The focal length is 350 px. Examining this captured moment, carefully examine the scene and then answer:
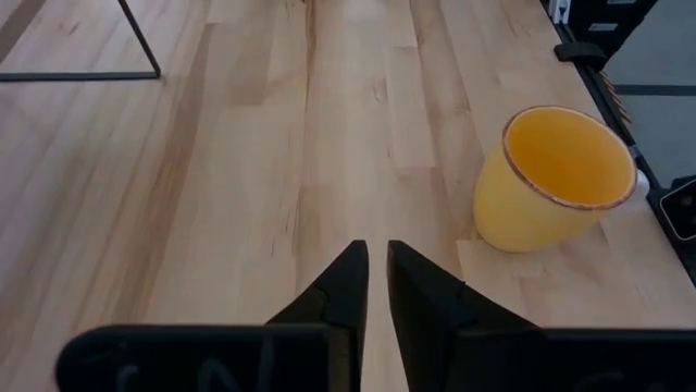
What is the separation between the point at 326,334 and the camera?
3.6 centimetres

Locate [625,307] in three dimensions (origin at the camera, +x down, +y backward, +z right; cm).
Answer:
(8.9, -28.8, 22.7)

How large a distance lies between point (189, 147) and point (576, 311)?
15.13 inches

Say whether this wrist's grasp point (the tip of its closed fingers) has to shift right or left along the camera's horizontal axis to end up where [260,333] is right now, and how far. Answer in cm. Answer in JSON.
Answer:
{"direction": "left", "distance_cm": 1.9}

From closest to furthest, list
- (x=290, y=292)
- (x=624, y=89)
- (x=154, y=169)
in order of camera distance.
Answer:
(x=290, y=292) < (x=154, y=169) < (x=624, y=89)

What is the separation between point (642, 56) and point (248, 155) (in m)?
2.348

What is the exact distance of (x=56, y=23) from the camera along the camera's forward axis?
18.14 inches

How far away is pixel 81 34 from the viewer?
45.0 centimetres

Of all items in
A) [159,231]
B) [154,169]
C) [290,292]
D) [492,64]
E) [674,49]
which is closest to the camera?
[290,292]

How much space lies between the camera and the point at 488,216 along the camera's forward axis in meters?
0.280

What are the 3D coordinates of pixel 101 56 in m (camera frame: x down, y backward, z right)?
(-0.178, -0.429, -0.307)

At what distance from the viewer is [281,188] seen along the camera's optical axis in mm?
335

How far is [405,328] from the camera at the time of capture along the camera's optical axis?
3.36 inches

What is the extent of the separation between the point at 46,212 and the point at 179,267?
141 mm

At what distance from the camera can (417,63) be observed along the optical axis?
1.439ft

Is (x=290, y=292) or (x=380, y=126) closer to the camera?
(x=290, y=292)

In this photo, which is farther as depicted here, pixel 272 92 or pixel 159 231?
pixel 272 92

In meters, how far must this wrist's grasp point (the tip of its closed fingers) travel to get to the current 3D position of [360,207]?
0.219

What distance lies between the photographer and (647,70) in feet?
5.878

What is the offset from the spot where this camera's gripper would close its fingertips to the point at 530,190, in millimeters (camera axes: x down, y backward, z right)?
(-26, -111, 103)

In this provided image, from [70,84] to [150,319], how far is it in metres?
0.311

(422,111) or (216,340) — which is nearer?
(216,340)

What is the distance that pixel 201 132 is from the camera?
0.368 metres

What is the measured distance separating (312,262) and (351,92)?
0.212 m

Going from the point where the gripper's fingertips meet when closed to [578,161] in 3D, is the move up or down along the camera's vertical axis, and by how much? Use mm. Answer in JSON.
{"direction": "up", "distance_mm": 48}

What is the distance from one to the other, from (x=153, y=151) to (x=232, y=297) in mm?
179

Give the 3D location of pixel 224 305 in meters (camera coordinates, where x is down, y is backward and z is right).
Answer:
(0.083, -0.277, -0.100)
